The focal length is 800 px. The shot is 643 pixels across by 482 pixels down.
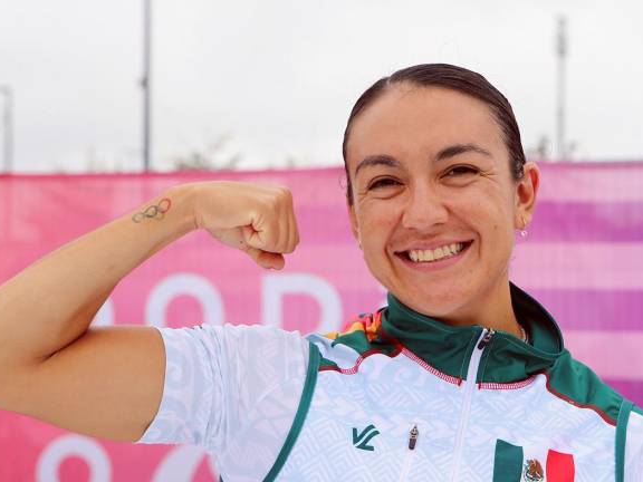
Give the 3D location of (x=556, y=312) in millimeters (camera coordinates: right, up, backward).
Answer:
(1119, -343, -3805)

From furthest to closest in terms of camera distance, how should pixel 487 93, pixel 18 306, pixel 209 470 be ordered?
pixel 209 470
pixel 487 93
pixel 18 306

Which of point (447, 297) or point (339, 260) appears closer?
point (447, 297)

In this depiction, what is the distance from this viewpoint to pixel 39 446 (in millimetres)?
3985

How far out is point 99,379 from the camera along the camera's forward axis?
1.31 meters

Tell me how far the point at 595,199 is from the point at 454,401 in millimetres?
2676

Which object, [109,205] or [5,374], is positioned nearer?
[5,374]

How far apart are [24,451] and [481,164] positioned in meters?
3.33

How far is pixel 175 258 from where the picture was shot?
4.04m

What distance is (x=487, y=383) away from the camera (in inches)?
58.0

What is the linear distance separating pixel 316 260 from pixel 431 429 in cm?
257

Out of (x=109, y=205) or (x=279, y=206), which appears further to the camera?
(x=109, y=205)

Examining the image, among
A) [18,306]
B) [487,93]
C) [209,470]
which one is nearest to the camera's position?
[18,306]

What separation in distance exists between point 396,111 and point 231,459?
26.9 inches

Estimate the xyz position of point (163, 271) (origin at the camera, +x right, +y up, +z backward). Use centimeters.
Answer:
(-80, -15, -404)

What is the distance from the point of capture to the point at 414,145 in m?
1.42

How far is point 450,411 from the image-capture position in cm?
144

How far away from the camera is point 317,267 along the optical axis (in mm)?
3953

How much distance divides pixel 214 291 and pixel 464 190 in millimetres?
2686

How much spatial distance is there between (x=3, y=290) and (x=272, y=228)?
0.46 m

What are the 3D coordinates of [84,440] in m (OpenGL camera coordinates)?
(-1.16, -0.97, -3.93)

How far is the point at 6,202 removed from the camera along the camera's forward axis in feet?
13.9

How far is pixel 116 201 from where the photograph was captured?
416 centimetres
